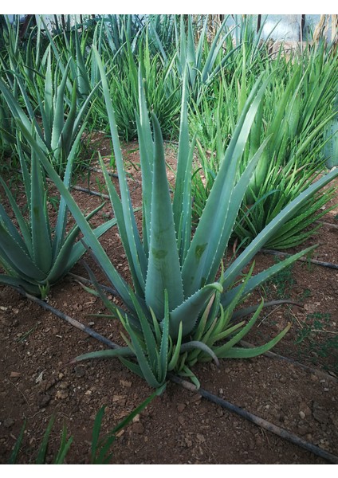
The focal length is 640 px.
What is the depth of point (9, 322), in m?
1.618
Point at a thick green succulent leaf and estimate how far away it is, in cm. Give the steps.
Position in the image: (123, 186)
Endpoints: (95, 49), (140, 284)
Size in pixels = √((140 − 95)² + (284 − 49)²) = 239 px
Physical size ≈ 51.6 cm
Depth = focal length × physical size / size in pixels = 640 × 51.6 / 239 = 138.2 cm
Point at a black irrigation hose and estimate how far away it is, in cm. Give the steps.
Position in the image: (68, 319)
Endpoints: (13, 287), (117, 346)
Size in pixels = √((117 − 13)² + (346 − 287)²) = 120 px
Physical size ≈ 29.5 cm
Depth = focal length × physical size / size in pixels = 640 × 29.5 / 120 = 157.3 cm
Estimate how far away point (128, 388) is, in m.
1.432
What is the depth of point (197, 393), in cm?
140.7
